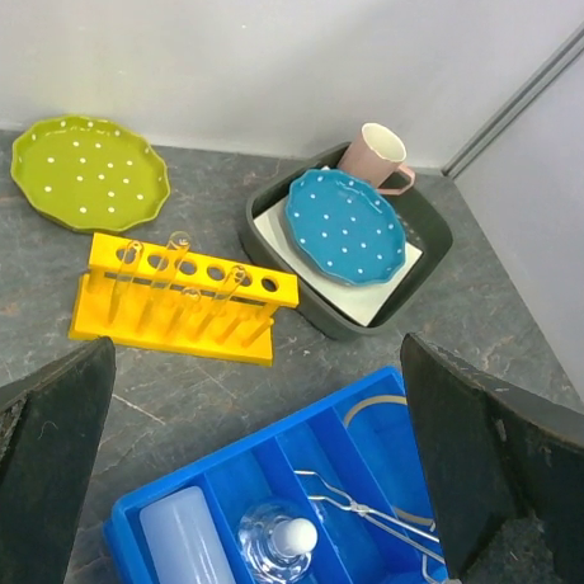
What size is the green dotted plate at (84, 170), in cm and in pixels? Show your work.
True size ≈ 19.3 cm
Edge pixels: (12, 173), (166, 173)
Size in the image = 166 - 12 = 154 px
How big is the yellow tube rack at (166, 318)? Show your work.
True size ≈ 22.7 cm
Edge pixels: (80, 281), (276, 309)
Size in the image = √((276 - 80)² + (309 - 281)²) = 198 px
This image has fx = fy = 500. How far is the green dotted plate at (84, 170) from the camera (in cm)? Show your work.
Depth = focal length · true size / size in the image = 500 · 19.3 / 154 = 62.7 cm
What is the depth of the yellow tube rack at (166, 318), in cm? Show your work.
Depth = focal length · true size / size in the image = 500 · 22.7 / 198 = 57.3 cm
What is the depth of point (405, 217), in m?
0.872
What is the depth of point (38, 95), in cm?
62.8
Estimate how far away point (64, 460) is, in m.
0.110
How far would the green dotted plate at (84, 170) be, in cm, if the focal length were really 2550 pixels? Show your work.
Depth = focal length · true size / size in the image = 2550 · 19.3 / 154 = 319.6 cm
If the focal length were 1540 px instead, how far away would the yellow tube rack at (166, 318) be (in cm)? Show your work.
Depth = focal length · true size / size in the image = 1540 · 22.7 / 198 = 176.6 cm
